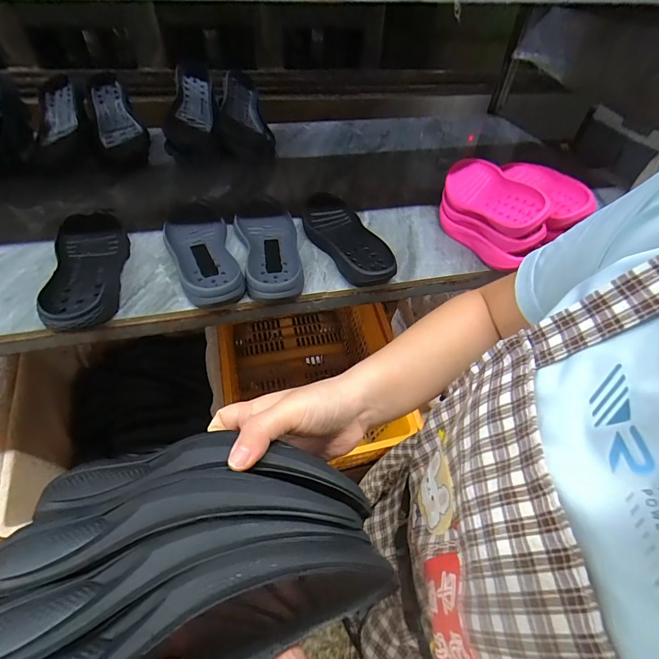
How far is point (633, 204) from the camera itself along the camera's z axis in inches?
8.61

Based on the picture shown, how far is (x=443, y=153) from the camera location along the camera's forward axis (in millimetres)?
1056

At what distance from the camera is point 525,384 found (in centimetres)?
20.9

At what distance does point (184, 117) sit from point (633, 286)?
99.7 centimetres

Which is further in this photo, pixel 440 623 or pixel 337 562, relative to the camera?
pixel 440 623

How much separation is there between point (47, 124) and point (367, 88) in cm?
166.6

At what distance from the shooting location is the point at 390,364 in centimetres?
30.8

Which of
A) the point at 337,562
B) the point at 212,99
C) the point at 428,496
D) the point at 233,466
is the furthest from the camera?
the point at 212,99

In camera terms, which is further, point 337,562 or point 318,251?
point 318,251

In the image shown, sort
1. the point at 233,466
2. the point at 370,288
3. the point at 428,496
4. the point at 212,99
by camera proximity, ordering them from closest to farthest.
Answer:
the point at 233,466, the point at 428,496, the point at 370,288, the point at 212,99

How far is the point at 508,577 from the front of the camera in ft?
0.588

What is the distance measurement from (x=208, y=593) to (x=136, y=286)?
0.510 m

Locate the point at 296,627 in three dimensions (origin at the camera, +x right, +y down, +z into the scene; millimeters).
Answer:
(-22, 200, 244)

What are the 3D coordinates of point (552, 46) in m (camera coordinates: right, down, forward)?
(0.581, -0.738, 0.943)

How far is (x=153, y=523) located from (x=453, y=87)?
8.852 feet

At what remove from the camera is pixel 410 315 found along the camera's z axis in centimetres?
117.0

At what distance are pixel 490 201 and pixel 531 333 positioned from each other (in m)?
0.497

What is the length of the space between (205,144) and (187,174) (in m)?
0.083

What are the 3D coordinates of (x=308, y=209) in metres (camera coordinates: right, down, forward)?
(-0.042, -0.239, 0.717)

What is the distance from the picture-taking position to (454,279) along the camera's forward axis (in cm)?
64.1

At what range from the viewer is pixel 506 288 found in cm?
36.5

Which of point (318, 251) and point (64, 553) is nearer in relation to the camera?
point (64, 553)

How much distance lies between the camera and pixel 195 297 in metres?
0.533
